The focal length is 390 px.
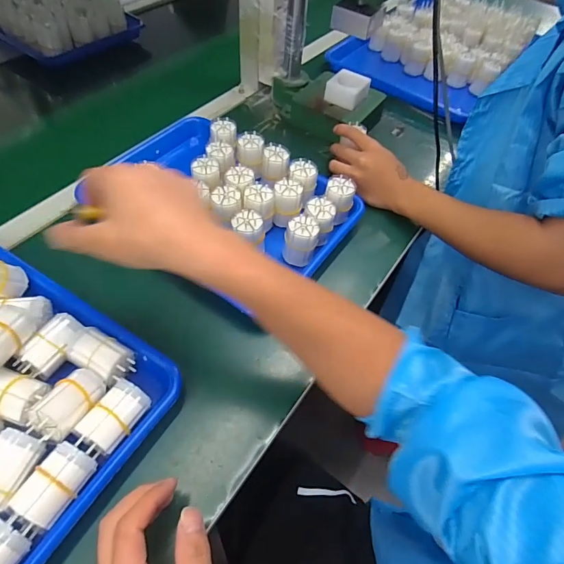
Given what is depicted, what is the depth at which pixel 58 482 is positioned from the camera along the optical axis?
12.03 inches

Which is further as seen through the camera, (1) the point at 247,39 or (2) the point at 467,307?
(1) the point at 247,39

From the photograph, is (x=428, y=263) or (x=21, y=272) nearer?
(x=21, y=272)

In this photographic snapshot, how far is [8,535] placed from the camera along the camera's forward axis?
11.29 inches

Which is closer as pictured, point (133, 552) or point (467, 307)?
point (133, 552)

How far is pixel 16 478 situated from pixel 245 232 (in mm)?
309

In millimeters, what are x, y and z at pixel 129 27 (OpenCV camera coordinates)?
(-326, -546, 830)

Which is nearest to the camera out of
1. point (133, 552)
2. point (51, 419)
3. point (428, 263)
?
point (133, 552)

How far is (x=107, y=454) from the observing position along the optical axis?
0.338m

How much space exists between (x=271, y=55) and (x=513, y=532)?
0.725m

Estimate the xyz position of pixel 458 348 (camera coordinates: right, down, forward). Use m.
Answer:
(0.278, 0.105, 0.611)

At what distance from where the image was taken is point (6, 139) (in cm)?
153.1

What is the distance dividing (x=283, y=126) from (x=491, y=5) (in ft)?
2.200

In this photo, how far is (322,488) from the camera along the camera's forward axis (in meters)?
0.480

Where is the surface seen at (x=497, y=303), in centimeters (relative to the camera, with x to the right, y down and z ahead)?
(31.1, 3.1, 55.7)

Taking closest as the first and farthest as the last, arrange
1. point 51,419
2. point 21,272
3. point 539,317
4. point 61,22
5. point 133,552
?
point 133,552 → point 51,419 → point 21,272 → point 539,317 → point 61,22

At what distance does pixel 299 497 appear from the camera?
0.476 m

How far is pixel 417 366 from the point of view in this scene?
303 millimetres

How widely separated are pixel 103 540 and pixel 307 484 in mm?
268

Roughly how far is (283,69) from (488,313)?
0.532 metres

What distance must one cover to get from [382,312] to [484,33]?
0.684 metres

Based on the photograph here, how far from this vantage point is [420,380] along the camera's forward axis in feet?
0.975

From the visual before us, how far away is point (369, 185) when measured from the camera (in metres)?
0.552
